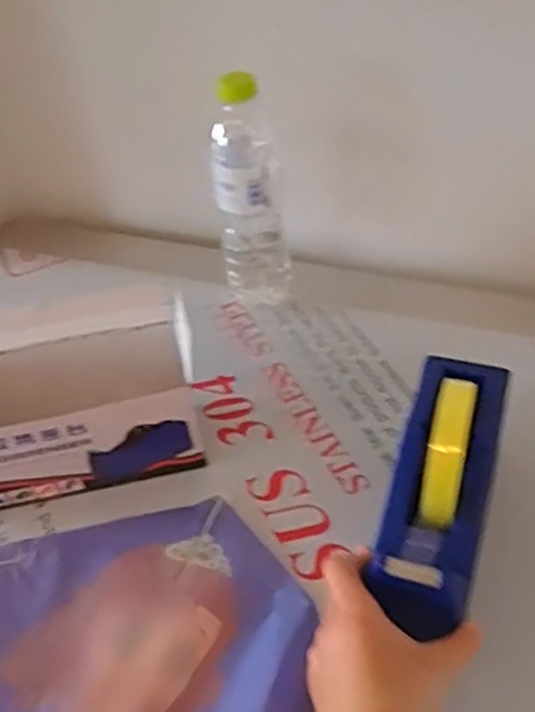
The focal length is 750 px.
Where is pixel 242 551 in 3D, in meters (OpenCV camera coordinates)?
(-0.020, 0.152, 0.574)

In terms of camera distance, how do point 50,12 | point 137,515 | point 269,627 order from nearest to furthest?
point 269,627
point 137,515
point 50,12

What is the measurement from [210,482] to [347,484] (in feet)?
0.378

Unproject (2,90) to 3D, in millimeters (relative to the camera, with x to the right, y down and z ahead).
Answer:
(-332, -332, 960)

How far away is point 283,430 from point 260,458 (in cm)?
3.7

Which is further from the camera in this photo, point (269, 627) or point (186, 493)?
point (186, 493)

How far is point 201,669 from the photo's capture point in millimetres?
513

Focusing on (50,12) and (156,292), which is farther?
(50,12)

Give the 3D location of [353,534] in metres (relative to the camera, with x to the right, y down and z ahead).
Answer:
(0.068, 0.141, 0.585)

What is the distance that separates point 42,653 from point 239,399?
0.277 metres

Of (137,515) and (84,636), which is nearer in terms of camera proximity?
(84,636)

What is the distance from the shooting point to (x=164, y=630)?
53.9cm

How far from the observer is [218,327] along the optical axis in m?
0.759

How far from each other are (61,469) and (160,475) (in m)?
0.082

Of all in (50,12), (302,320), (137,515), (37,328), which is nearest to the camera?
(137,515)

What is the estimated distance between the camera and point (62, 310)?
0.701 meters

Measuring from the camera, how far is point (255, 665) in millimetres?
509

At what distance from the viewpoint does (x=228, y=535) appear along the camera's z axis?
58.5 cm

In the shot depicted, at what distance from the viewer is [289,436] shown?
65.9 centimetres

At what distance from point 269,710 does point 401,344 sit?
1.228ft

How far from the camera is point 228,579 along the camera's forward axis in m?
0.560

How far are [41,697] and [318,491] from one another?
260mm

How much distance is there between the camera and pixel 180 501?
61.5cm
